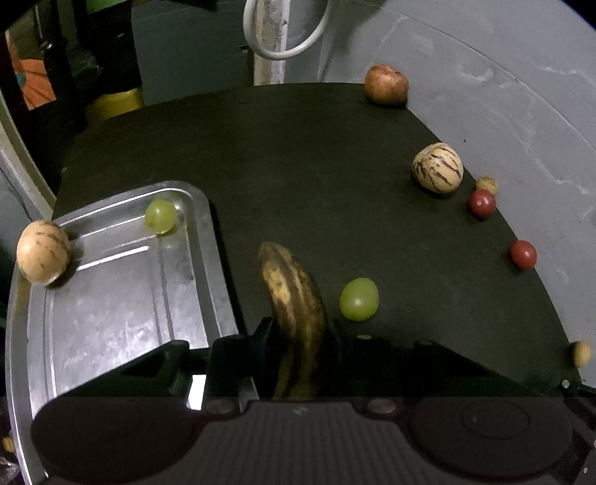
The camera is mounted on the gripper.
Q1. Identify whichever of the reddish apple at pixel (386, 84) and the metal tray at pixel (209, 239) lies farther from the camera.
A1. reddish apple

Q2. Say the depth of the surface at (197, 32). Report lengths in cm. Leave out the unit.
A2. 64.4

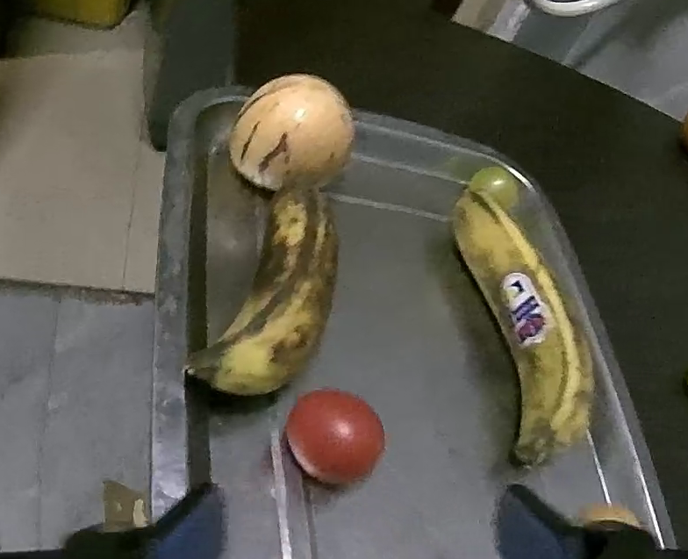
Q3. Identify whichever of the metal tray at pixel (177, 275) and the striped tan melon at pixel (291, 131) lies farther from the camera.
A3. striped tan melon

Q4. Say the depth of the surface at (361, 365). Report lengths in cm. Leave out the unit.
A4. 25.1

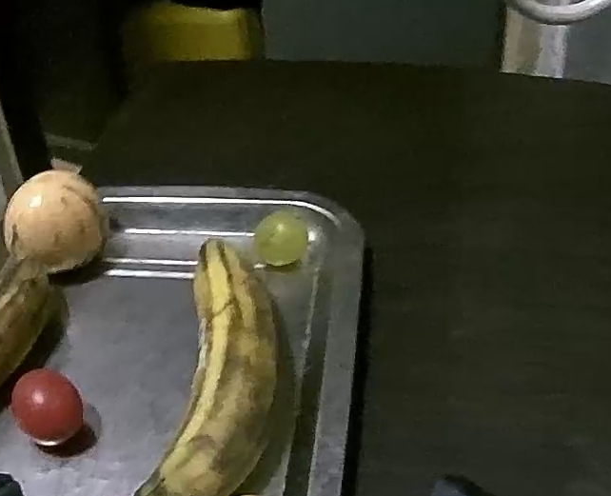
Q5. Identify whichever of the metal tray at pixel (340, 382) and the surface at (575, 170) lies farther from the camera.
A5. surface at (575, 170)

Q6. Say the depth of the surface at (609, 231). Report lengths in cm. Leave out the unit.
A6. 37.0

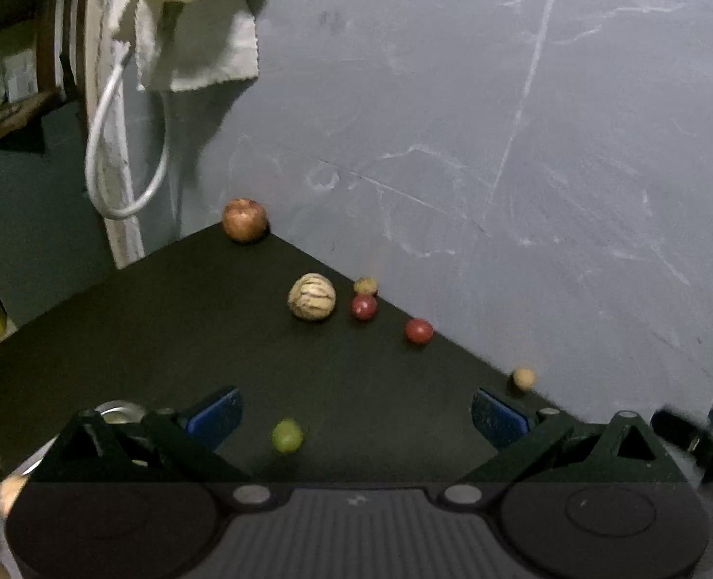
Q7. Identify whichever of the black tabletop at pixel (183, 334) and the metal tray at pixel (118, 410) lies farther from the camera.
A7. black tabletop

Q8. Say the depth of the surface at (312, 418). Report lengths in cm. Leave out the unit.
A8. 31.6

